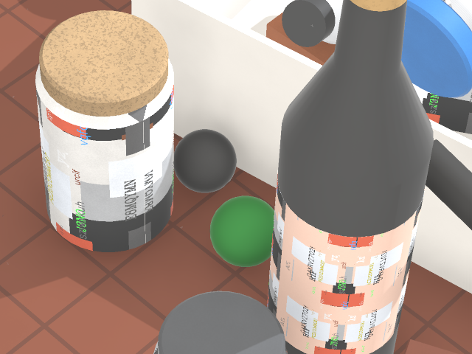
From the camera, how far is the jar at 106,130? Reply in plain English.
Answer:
Around 896 mm.
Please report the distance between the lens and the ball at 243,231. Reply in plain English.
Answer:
954 mm or so.
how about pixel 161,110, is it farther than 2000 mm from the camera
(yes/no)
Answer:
No
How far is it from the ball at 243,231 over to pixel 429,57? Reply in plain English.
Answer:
~148 mm
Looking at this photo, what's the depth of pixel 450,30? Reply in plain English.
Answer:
Maybe 907 mm.
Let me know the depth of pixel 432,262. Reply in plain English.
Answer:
Pixel 432,262 sits about 980 mm away.
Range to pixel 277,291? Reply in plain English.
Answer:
883 mm or so.
